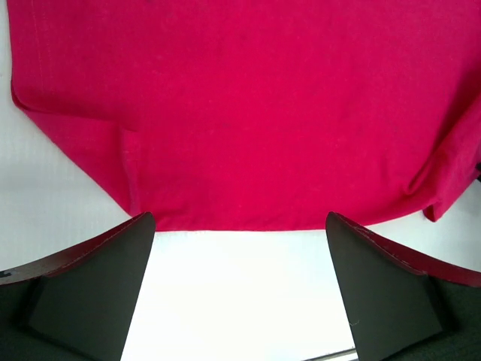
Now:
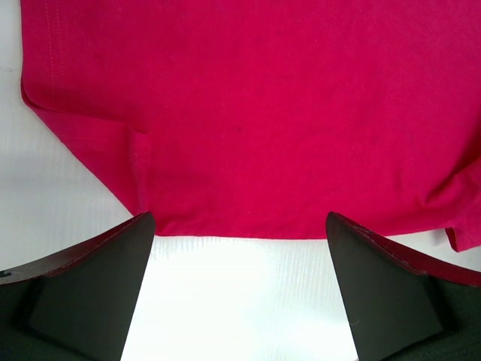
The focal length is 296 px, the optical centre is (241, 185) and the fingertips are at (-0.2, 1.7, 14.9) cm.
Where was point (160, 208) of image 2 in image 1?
[152, 204]
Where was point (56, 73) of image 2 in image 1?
[45, 75]
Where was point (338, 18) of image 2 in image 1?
[319, 15]
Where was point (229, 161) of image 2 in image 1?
[219, 157]
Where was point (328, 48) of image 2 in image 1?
[311, 44]
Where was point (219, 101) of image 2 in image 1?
[207, 99]
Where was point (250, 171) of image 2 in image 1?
[239, 166]
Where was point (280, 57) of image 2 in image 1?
[265, 54]
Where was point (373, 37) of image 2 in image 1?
[354, 33]
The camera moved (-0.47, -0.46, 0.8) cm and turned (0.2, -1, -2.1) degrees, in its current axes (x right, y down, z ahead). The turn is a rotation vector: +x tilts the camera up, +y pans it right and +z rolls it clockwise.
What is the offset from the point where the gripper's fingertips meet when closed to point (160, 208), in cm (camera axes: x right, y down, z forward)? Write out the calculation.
Match in image 1: (152, 204)
Lens distortion: small
With the camera's turn undone = (152, 204) rotated by (-0.2, 1, 2.1) degrees = (157, 202)
Shift in y = 202 - 208 = -6 px, too small to triangulate
Depth ≈ 24.0 cm
Right of the camera = (x - centre x) × depth / focal length = (160 - 241) × 24.0 / 296 = -6.6 cm
Down from the camera = (y - centre y) × depth / focal length = (208 - 185) × 24.0 / 296 = 1.9 cm
Offset = (right, down, depth) - fingertips = (-6.6, 1.9, 24.0) - (-0.2, 1.7, 14.9) = (-6.4, 0.2, 9.1) cm
If I closed now, would that point be between the fingertips? no
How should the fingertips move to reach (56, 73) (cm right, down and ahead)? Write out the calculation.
Match in image 1: (45, 75)
Lens distortion: small
With the camera's turn undone = (45, 75) rotated by (-0.2, 1, 2.1) degrees = (57, 70)
Shift in y = 70 - 73 = -3 px, too small to triangulate
Depth ≈ 20.4 cm
Right of the camera ≈ -13.0 cm
Down from the camera ≈ -7.8 cm
Offset = (right, down, depth) - fingertips = (-13.0, -7.8, 20.4) - (-0.2, 1.7, 14.9) = (-12.8, -9.5, 5.5) cm
If I closed now, would that point be between the fingertips? no
